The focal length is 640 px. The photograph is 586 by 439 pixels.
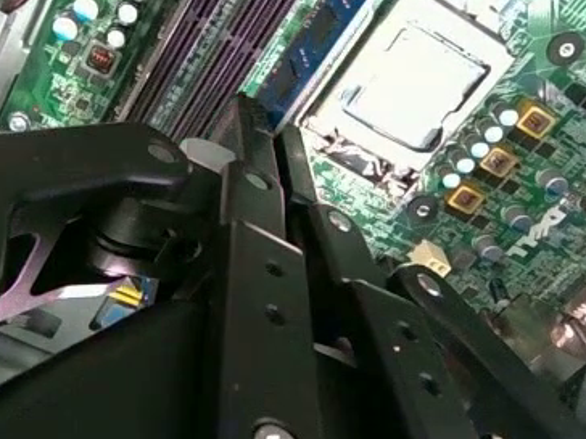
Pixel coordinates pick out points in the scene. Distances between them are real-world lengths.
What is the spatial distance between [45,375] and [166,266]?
0.143 ft

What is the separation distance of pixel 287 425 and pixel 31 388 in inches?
1.07

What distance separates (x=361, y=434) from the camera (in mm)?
84

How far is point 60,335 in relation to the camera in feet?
0.95

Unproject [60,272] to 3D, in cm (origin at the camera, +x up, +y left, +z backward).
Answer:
(-0.9, 3.9, -10.2)

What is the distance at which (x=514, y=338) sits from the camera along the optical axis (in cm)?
28.3

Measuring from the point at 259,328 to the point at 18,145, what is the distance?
4.6cm

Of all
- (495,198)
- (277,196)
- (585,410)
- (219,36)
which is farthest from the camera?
(495,198)

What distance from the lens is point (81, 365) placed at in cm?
7.0

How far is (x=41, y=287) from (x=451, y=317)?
0.233 feet

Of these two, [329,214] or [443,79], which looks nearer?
[329,214]

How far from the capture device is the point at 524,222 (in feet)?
0.85

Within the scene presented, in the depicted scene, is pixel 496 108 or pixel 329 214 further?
pixel 496 108

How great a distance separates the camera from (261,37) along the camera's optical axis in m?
0.21

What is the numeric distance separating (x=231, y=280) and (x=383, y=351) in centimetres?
2.3

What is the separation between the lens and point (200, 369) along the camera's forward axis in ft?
0.26

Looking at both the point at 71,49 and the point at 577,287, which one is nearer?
the point at 71,49

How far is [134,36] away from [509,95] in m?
0.13

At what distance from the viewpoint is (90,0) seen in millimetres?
189

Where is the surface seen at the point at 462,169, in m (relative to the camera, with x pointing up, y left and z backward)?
(0.018, -0.060, -0.237)

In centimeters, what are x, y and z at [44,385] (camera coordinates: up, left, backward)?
(-1.8, 2.6, -6.6)

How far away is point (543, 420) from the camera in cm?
10.2

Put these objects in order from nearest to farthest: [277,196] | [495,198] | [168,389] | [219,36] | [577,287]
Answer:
[168,389], [277,196], [219,36], [495,198], [577,287]
